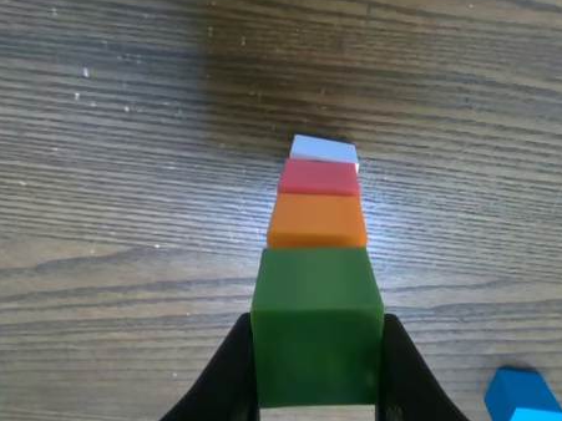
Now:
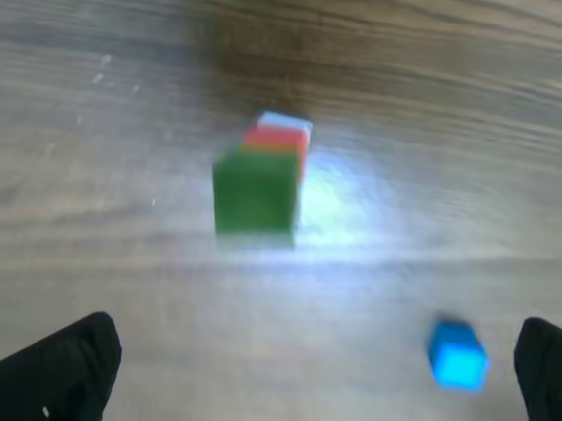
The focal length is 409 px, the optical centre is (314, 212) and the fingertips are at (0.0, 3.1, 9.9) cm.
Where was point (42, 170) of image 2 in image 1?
[14, 210]
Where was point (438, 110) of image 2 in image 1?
[514, 125]
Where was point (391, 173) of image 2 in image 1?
[451, 203]
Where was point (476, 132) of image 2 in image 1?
[561, 151]
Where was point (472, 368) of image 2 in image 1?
out of view
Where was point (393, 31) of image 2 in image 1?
[461, 26]
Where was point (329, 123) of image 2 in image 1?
[375, 145]
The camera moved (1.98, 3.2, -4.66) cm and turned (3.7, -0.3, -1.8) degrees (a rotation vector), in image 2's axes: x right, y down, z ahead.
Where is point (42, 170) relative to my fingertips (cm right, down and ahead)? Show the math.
Same point in image 1: (14, 210)
Lens distortion: small
Corrected for the turn = (14, 210) rotated by (-3.7, 0.3, 1.8) degrees = (17, 227)
Disparity in y = 227 - 170 = 57 px
Pixels from centre = 227 - 212 = 15 px
Depth = (focal length * move down - pixels from centre * move ahead) / disparity = (409 * 3.2 - 15 * (-4.66)) / 57 = (1308.8 - (-69.9)) / 57 = 1378.7 / 57 = 24.2 cm
Right of the camera = (x - centre x) * depth / focal length = (42 - 314) * 24.2 / 409 = -16.1 cm
Down from the camera = (y - centre y) * depth / focal length = (170 - 212) * 24.2 / 409 = -2.5 cm
From the fingertips = (right, down, depth) - fingertips = (-16.1, -2.5, 24.2) - (0.0, 3.1, 9.9) = (-16.1, -5.6, 14.3) cm
Would the fingertips close on that exact spot? no
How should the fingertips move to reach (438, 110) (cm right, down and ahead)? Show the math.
Same point in image 1: (514, 125)
Lens distortion: small
Corrected for the turn = (514, 125) rotated by (-3.7, 0.3, 1.8) degrees = (517, 158)
Disparity in x = 517 - 438 = 79 px
Pixels from centre = 517 - 314 = 203 px
Depth = (focal length * move right - pixels from centre * move ahead) / disparity = (409 * 1.98 - 203 * (-4.66)) / 79 = (809.82 - (-945.98)) / 79 = 1755.8 / 79 = 22.2 cm
Right of the camera = (x - centre x) * depth / focal length = (438 - 314) * 22.2 / 409 = 6.7 cm
Down from the camera = (y - centre y) * depth / focal length = (110 - 212) * 22.2 / 409 = -5.5 cm
From the fingertips = (right, down, depth) - fingertips = (6.7, -5.5, 22.2) - (0.0, 3.1, 9.9) = (6.7, -8.6, 12.3) cm
Would the fingertips close on that exact spot? no
